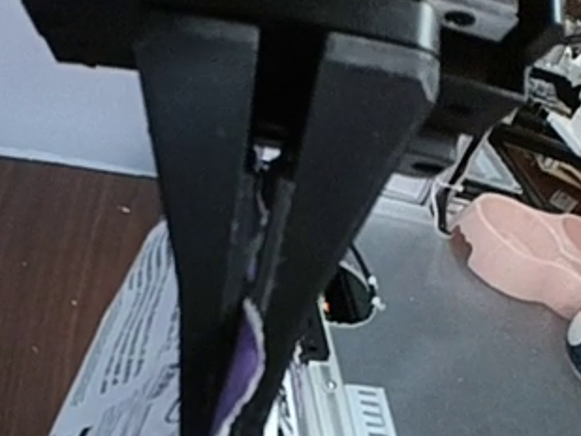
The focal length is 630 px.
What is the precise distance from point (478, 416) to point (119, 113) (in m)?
0.504

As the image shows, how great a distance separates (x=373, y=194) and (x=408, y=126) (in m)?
0.012

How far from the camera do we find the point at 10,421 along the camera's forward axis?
39.5 cm

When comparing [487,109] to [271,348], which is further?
[487,109]

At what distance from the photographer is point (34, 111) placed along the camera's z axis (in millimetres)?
682

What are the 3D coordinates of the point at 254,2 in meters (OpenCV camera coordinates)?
(-0.005, -0.035, 0.098)

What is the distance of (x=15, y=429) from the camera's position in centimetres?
39.2

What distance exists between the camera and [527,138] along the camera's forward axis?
1.235 metres

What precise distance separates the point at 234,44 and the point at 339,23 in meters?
0.017

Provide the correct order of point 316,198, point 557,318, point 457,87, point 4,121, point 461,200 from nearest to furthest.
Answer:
point 316,198, point 457,87, point 4,121, point 557,318, point 461,200

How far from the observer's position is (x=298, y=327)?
106 millimetres

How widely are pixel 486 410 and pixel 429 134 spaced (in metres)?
0.488

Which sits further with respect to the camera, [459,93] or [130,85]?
[130,85]

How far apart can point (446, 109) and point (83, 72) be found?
2.005 ft

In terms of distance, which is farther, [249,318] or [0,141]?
[0,141]

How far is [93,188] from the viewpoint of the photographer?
2.099 feet

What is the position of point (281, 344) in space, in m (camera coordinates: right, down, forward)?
(-0.002, 0.021, 0.106)

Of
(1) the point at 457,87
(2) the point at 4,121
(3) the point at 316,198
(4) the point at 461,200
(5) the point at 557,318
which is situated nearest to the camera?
(3) the point at 316,198

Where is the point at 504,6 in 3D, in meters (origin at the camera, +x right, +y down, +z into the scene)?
(0.041, -0.040, 0.111)

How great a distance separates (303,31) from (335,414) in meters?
0.448

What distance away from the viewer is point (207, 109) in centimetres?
9.8

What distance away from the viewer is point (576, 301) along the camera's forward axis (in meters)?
0.741

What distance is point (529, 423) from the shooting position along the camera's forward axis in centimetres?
57.3
